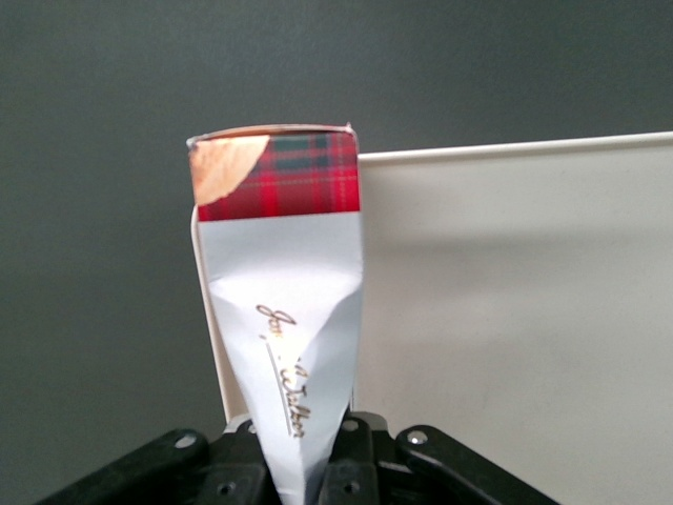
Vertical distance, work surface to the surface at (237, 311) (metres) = 0.12
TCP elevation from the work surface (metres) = 0.06
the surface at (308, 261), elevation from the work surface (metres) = 0.11
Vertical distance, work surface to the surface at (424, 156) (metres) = 0.00
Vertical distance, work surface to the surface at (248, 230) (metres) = 0.11
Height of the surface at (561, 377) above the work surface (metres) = 0.00
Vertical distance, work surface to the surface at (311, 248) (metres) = 0.11
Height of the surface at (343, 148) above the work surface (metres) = 0.10
